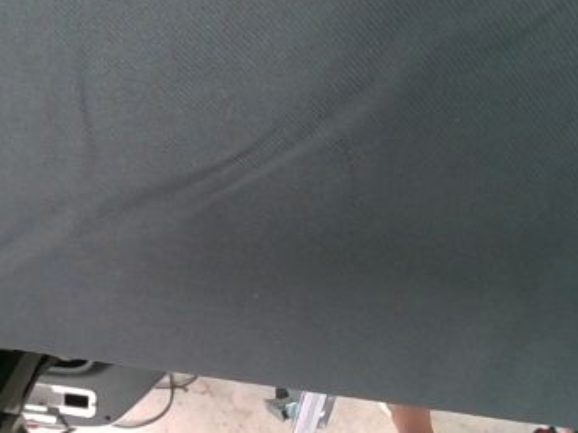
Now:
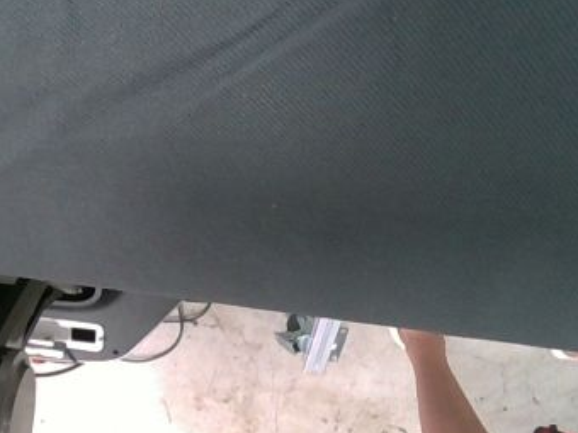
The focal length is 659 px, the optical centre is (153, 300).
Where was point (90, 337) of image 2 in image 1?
[83, 402]
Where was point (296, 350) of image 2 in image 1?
[285, 417]
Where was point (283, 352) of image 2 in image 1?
[272, 419]
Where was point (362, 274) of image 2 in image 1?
[332, 353]
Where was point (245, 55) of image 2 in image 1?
[231, 176]
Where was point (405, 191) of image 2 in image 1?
[365, 285]
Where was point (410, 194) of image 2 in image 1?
[369, 287]
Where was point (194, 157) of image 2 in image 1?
[189, 255]
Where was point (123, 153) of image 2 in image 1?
[129, 251]
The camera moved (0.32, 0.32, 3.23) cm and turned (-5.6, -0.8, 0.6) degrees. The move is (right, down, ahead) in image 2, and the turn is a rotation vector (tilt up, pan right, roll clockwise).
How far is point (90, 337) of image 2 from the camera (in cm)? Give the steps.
Same point in image 1: (83, 402)
Lens distortion: small
With the camera's turn undone = (83, 402) rotated by (5.6, 0.8, -0.6) degrees = (94, 337)
Shift in x = 94 - 90 = 4 px, too small to triangulate
Depth by eye ≈ 102.8 cm
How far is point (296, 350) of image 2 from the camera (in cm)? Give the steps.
Same point in image 1: (285, 417)
Lens distortion: small
With the camera's turn undone = (285, 417) rotated by (5.6, 0.8, -0.6) degrees = (294, 350)
Shift in x = 294 - 296 = -2 px, too small to triangulate
Depth by eye ≈ 139.4 cm
